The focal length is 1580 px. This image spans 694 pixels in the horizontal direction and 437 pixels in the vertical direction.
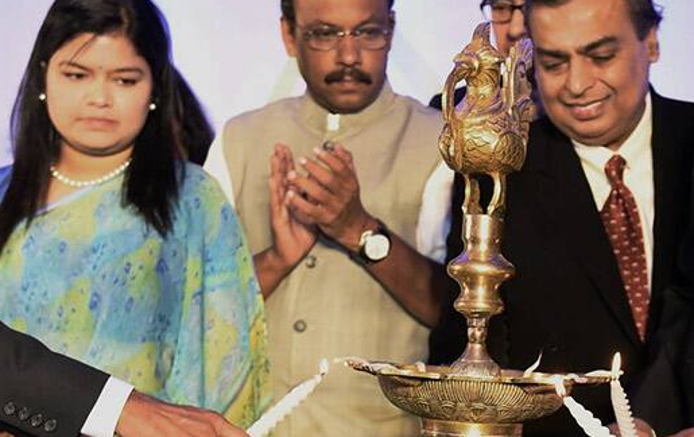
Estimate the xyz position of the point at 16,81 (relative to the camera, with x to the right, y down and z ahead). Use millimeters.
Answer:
(-1224, -508, 5801)

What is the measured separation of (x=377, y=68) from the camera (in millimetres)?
3647

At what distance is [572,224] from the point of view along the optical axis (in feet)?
9.87

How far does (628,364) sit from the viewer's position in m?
2.96

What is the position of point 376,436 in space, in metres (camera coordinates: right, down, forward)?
(0.07, 0.48, 3.51)

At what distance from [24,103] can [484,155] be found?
1.47 m

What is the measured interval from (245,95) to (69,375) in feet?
9.70

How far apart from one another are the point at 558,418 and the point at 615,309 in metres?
0.24

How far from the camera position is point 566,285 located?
2.98m

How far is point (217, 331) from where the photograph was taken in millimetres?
3125

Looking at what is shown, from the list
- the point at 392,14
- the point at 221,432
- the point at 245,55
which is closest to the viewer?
the point at 221,432

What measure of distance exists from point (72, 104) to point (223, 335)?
561 millimetres

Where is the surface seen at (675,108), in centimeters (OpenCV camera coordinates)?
(65, -22, 318)

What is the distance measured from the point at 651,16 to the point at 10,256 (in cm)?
137

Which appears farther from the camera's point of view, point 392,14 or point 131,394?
point 392,14

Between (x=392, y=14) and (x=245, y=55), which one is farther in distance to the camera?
(x=245, y=55)

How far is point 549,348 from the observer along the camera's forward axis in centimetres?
298

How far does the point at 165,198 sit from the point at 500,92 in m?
1.19

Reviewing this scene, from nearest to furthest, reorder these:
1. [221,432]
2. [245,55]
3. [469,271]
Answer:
[469,271], [221,432], [245,55]

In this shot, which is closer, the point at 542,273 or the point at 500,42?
the point at 542,273

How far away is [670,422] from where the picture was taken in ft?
9.06

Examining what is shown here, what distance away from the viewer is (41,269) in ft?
10.3

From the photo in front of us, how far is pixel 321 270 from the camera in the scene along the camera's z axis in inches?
140
